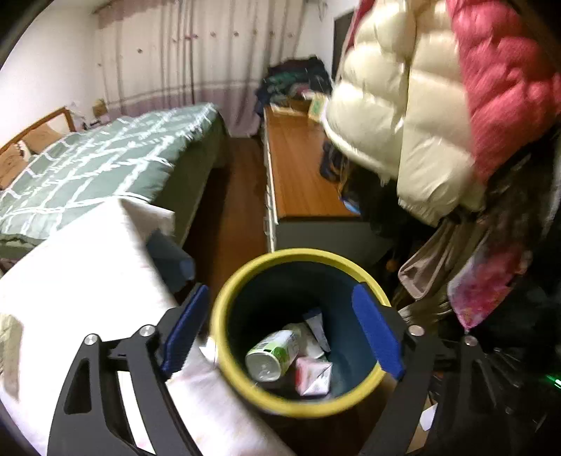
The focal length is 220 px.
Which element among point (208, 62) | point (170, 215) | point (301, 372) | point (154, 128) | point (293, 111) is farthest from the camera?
point (208, 62)

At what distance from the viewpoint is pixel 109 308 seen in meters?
0.176

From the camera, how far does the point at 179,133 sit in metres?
1.045

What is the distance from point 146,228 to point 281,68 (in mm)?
2274

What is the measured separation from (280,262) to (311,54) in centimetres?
277.8

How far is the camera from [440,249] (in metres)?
0.279

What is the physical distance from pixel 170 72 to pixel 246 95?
1112 mm

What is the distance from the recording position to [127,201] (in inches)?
11.94

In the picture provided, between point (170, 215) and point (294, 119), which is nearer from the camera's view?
point (170, 215)

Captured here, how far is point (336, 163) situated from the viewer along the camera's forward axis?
28.38 inches

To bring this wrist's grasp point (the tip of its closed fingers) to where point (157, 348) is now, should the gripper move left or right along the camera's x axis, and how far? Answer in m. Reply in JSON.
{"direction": "left", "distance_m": 0.046}

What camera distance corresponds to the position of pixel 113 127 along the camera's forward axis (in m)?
1.398

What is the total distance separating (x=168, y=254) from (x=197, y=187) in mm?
867

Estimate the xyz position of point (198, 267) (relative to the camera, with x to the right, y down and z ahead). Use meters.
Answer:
(-0.464, 0.211, 1.192)

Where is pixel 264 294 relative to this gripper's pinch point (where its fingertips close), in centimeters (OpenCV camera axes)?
(-2.1, 6.4, 19.6)

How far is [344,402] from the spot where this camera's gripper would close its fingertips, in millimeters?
168

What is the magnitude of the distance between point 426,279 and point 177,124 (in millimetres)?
1564

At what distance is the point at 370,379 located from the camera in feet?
0.619

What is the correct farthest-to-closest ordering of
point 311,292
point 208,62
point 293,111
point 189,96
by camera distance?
1. point 189,96
2. point 208,62
3. point 293,111
4. point 311,292

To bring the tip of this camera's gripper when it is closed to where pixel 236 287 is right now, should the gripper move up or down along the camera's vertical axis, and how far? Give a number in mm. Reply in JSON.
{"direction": "down", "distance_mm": 40}

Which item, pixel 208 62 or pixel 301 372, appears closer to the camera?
pixel 301 372

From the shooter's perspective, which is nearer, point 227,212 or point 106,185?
point 106,185

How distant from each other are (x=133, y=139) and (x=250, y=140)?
1.749 meters

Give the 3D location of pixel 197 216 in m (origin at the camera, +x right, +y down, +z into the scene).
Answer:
(-0.597, -0.107, 1.525)

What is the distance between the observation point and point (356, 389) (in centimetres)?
18.2

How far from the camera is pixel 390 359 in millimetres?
62

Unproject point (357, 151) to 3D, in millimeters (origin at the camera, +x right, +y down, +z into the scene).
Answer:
(142, -142, 348)
